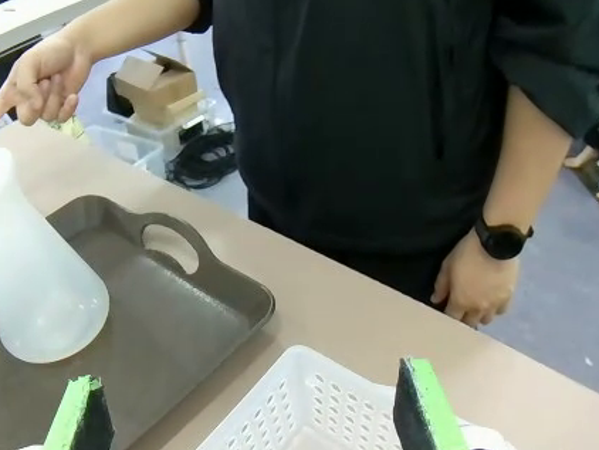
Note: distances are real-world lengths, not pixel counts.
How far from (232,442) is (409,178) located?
12.41 inches

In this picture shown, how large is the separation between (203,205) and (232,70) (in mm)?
150

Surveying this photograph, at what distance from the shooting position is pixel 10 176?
1.037 ft

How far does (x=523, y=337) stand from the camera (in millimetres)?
1456

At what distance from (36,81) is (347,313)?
0.38m

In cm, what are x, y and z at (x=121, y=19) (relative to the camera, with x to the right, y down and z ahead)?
(-19.5, -23.7, 52.6)

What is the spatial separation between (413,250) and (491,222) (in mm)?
106

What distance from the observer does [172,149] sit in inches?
88.72

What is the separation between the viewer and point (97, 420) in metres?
0.11

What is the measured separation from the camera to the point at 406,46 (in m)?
0.41

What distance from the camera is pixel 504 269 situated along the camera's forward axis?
496 millimetres

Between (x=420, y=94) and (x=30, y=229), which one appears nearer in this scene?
(x=30, y=229)

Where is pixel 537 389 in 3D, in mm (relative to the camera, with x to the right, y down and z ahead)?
(186, 122, 352)

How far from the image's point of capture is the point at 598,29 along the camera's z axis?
0.35 m

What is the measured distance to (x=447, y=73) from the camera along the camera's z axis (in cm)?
42.7

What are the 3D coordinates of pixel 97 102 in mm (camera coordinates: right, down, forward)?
(-1195, -751, 2862)

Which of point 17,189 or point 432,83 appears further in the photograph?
point 432,83

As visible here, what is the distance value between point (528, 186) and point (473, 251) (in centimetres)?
9.3

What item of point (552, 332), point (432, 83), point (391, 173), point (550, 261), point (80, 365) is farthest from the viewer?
point (550, 261)

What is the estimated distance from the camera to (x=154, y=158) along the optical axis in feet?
6.88

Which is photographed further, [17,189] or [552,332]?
[552,332]

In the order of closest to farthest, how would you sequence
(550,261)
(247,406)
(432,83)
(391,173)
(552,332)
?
(247,406) → (432,83) → (391,173) → (552,332) → (550,261)

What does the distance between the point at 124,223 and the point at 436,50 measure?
34.7cm
